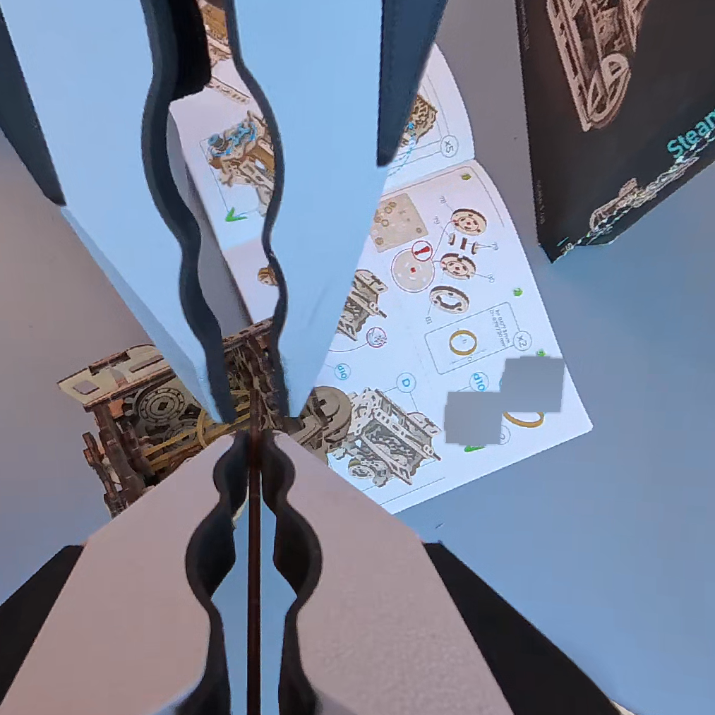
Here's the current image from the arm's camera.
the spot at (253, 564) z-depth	13.0 centimeters
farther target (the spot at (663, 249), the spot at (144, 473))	The spot at (663, 249)
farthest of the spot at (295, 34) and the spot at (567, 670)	The spot at (295, 34)
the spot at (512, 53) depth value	36.4 centimeters
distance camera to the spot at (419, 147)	32.9 centimeters
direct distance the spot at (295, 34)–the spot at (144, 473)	14.0 centimeters
